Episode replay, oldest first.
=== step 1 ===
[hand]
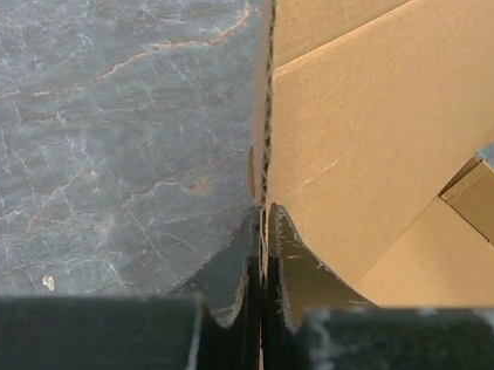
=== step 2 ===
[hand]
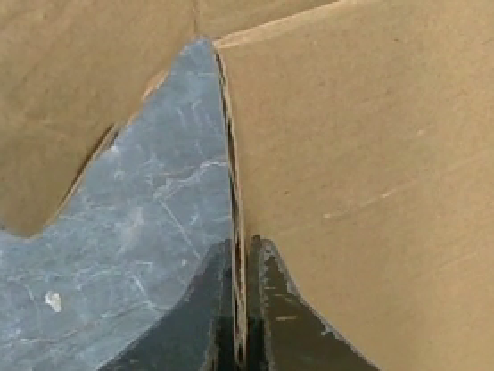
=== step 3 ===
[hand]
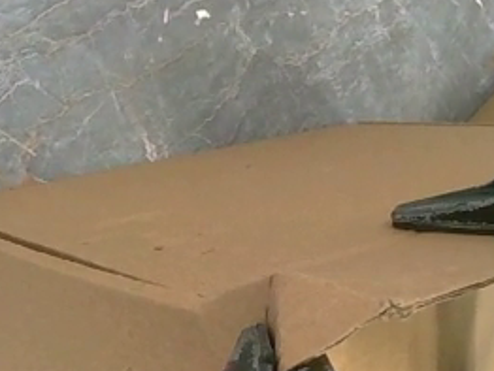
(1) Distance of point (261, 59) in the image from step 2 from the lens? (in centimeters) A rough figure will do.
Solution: The camera is 12cm from point (261, 59) in the image from step 2.
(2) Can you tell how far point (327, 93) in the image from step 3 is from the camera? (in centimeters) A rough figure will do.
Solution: Its depth is about 46cm.
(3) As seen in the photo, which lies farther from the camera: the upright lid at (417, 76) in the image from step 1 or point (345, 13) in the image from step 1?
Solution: The farther one is the upright lid at (417, 76) in the image from step 1.
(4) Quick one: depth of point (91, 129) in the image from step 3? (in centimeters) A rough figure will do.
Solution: 35cm, roughly.
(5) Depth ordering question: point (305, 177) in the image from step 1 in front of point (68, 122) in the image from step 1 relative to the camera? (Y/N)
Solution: Y
